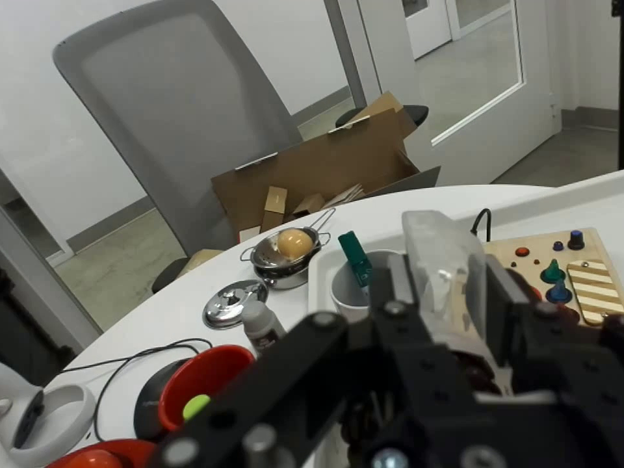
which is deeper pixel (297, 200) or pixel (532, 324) pixel (297, 200)
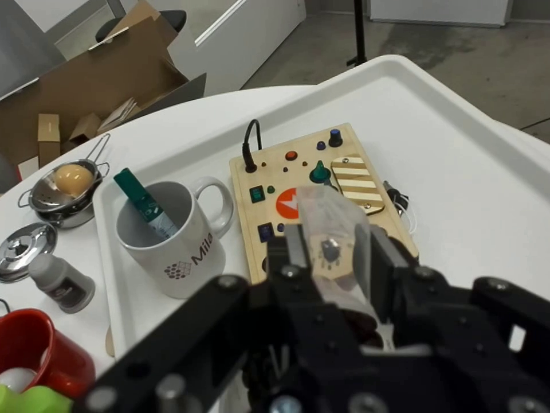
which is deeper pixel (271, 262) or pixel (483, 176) pixel (483, 176)
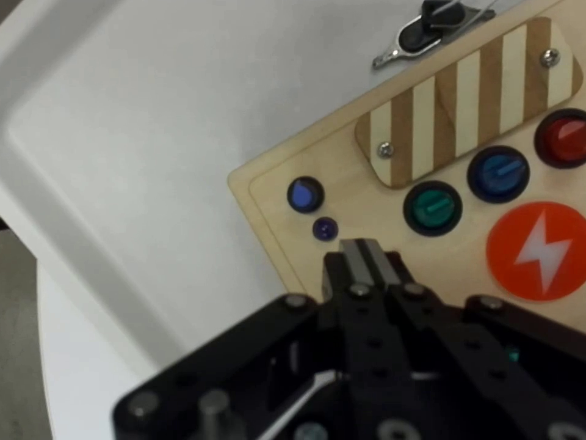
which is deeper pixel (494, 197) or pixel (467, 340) pixel (494, 197)
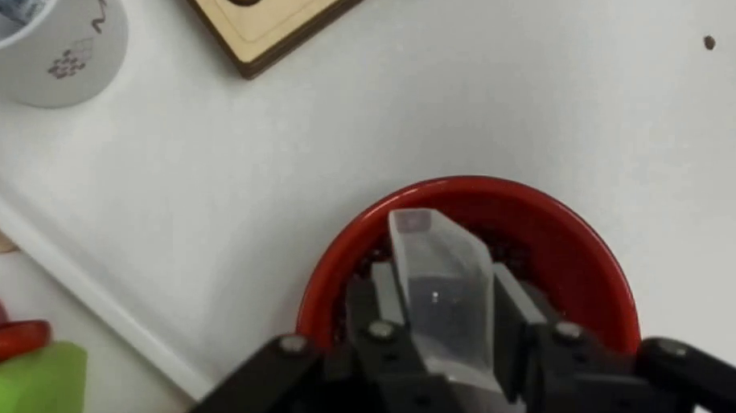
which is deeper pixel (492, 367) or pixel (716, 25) pixel (716, 25)
